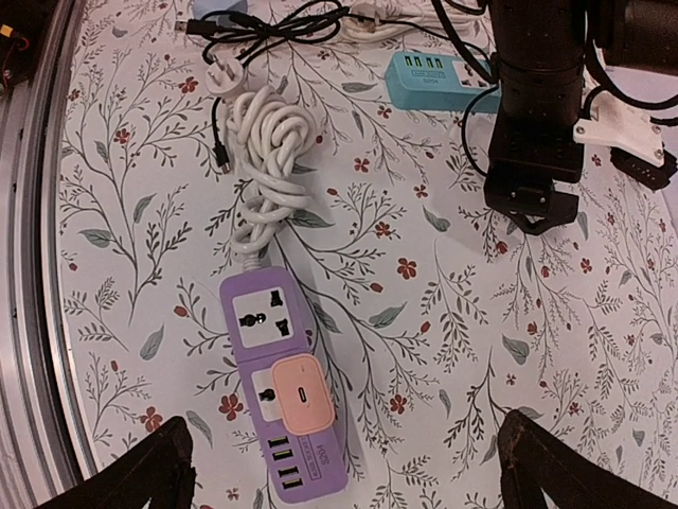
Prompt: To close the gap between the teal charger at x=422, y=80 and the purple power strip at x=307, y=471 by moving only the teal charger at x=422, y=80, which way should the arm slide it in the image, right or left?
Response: Left

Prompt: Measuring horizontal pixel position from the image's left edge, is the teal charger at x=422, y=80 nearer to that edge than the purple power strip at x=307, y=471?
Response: No

